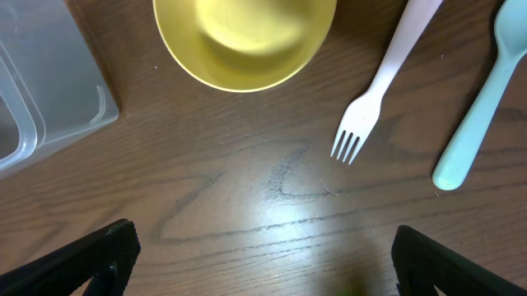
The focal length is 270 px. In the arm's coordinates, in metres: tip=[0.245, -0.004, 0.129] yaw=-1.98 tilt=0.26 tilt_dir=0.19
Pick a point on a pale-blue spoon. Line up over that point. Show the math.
Pale-blue spoon: at (453, 168)
Spot straight below the gripper: (286, 152)
Gap right in the picture ≈ 0.132 m
Gap up in the picture ≈ -0.006 m
Picture right, in the arm's axes = (cos(yaw), sin(yaw)) = (cos(-1.98), sin(-1.98)) = (-0.398, -0.917)
Picture up, in the arm's axes = (-sin(yaw), cos(yaw)) = (0.917, -0.398)
Move = gap right × picture right + gap up × picture up = 0.132 × (-0.398, -0.917) + (-0.006) × (0.917, -0.398) = (-0.058, -0.119) m
Target = tip + move = (0.245, -0.004) + (-0.058, -0.119) = (0.187, -0.123) m
Length of the move = √((-0.058)² + (-0.119)²) = 0.132 m
Lined up to begin with (within 0.02 m)? 0.132 ≥ 0.02, so no
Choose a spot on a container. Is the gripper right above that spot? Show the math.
Container: at (58, 105)
Spot straight below the gripper: (286, 152)
Gap right in the picture ≈ -0.134 m
Gap up in the picture ≈ 0.043 m
Picture right, in the arm's axes = (cos(yaw), sin(yaw)) = (cos(-1.98), sin(-1.98)) = (-0.398, -0.917)
Picture up, in the arm's axes = (-sin(yaw), cos(yaw)) = (0.917, -0.398)
Move = gap right × picture right + gap up × picture up = -0.134 × (-0.398, -0.917) + 0.043 × (0.917, -0.398) = (0.093, 0.106) m
Target = tip + move = (0.245, -0.004) + (0.093, 0.106) = (0.338, 0.102) m
Length of the move = √(0.093² + 0.106²) = 0.141 m
Lined up (within 0.02 m)? 0.141 ≥ 0.02, so no
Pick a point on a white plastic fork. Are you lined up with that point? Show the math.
White plastic fork: at (359, 119)
Spot straight below the gripper: (286, 152)
Gap right in the picture ≈ 0.058 m
Gap up in the picture ≈ 0.030 m
Picture right, in the arm's axes = (cos(yaw), sin(yaw)) = (cos(-1.98), sin(-1.98)) = (-0.398, -0.917)
Picture up, in the arm's axes = (-sin(yaw), cos(yaw)) = (0.917, -0.398)
Move = gap right × picture right + gap up × picture up = 0.058 × (-0.398, -0.917) + 0.030 × (0.917, -0.398) = (0.004, -0.065) m
Target = tip + move = (0.245, -0.004) + (0.004, -0.065) = (0.249, -0.069) m
Length of the move = √(0.004² + (-0.065)²) = 0.065 m
Lined up (within 0.02 m)? 0.065 ≥ 0.02, so no
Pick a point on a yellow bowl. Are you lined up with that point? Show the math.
Yellow bowl: at (242, 42)
Spot straight below the gripper: (286, 152)
Gap right in the picture ≈ -0.037 m
Gap up in the picture ≈ 0.091 m
Picture right, in the arm's axes = (cos(yaw), sin(yaw)) = (cos(-1.98), sin(-1.98)) = (-0.398, -0.917)
Picture up, in the arm's axes = (-sin(yaw), cos(yaw)) = (0.917, -0.398)
Move = gap right × picture right + gap up × picture up = -0.037 × (-0.398, -0.917) + 0.091 × (0.917, -0.398) = (0.098, -0.002) m
Target = tip + move = (0.245, -0.004) + (0.098, -0.002) = (0.343, -0.006) m
Length of the move = √(0.098² + (-0.002)²) = 0.098 m
Lined up (within 0.02 m)? 0.098 ≥ 0.02, so no
